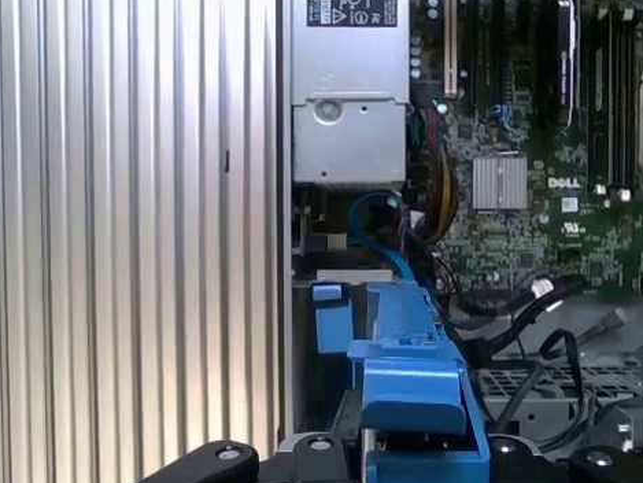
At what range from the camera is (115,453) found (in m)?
0.50

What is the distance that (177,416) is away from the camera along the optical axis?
0.49 metres

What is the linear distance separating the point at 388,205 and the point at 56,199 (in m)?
0.30

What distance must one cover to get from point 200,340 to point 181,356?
22 millimetres

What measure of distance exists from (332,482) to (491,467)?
32mm

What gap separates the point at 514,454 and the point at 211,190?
406 mm

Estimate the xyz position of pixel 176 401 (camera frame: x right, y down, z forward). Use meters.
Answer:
(-0.128, 0.142, 0.489)

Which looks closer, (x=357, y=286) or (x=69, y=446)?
(x=357, y=286)

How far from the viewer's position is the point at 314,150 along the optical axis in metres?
0.30

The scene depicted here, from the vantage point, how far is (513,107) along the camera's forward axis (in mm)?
431

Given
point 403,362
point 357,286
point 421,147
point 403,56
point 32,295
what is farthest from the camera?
point 32,295

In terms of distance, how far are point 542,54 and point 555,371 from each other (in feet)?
0.83

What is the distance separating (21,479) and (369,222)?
400 millimetres

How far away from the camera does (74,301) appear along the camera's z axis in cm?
49.2

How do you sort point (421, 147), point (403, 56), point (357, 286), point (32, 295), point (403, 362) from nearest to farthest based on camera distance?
point (403, 362) < point (403, 56) < point (357, 286) < point (421, 147) < point (32, 295)

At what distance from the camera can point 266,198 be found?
0.48m

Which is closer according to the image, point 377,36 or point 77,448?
point 377,36

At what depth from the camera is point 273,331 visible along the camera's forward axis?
0.47 m

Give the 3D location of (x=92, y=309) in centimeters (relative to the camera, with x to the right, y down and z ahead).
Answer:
(-20.4, 6.1, 49.7)

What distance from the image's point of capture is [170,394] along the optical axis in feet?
1.61

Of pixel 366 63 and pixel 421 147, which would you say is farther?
pixel 421 147

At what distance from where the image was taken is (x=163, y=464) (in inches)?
19.41

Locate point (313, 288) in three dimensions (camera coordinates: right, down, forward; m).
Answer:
(-0.004, 0.027, 0.312)
